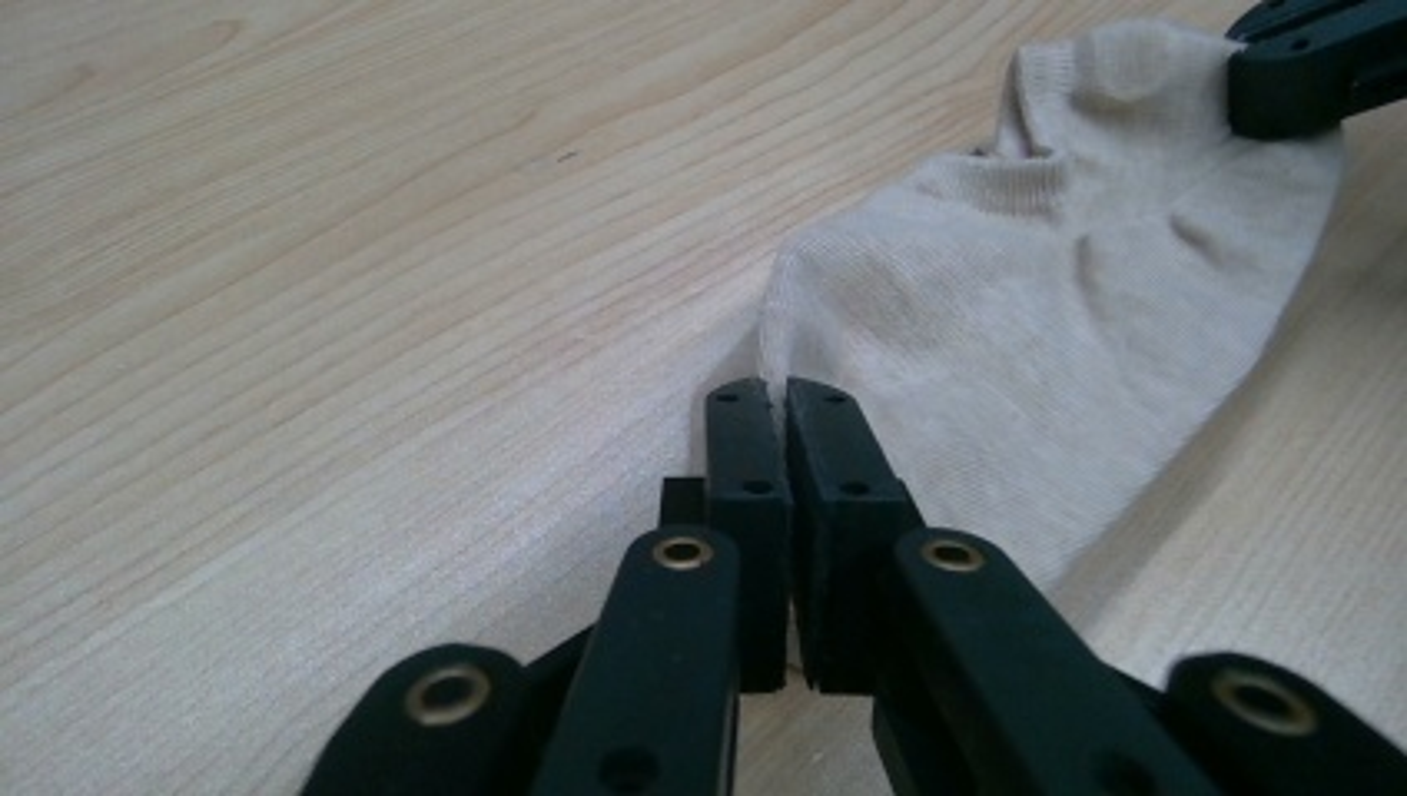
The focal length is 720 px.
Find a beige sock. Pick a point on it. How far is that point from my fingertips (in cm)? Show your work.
Where the fingertips would meet: pixel (765, 446), depth ~ 11.4 cm
Beige sock: pixel (1036, 300), depth ~ 16.0 cm
Ahead = object depth - fingertip depth = 16.0 - 11.4 = 4.6 cm
Right of the fingertips ~ 6.5 cm
Down from the fingertips ~ -2.9 cm
Straight-line distance = sqrt(ahead**2 + right**2 + down**2) = sqrt(4.6**2 + 6.5**2 + (-2.9)**2) = 8.5 cm
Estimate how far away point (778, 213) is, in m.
0.195
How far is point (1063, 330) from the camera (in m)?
0.156
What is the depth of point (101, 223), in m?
0.181
